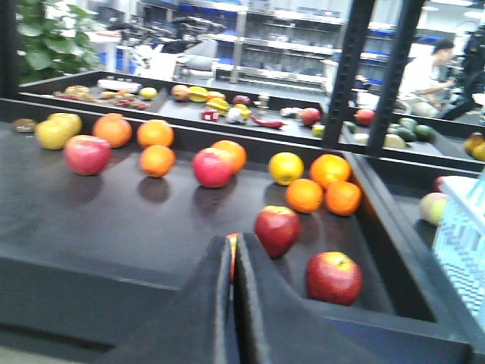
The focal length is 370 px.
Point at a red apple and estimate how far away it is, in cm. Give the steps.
Pixel: (86, 152)
Opposite edges: (87, 135), (87, 174)
Apparent size = 174 − 135 = 39 px
Real size ≈ 8.8 cm
Depth = focal length × real size ÷ apparent size = 370 × 8.8 ÷ 39 = 83.5 cm
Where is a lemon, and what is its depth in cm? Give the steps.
Pixel: (285, 167)
Opposite edges: (271, 175), (299, 158)
Apparent size = √((299 − 271)² + (175 − 158)²) = 33 px
Real size ≈ 8.1 cm
Depth = focal length × real size ÷ apparent size = 370 × 8.1 ÷ 33 = 90.8 cm
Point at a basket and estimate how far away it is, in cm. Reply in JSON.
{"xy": [458, 246], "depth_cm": 60.1}
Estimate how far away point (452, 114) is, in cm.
264.1
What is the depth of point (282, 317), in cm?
7.4
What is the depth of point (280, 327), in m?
0.070
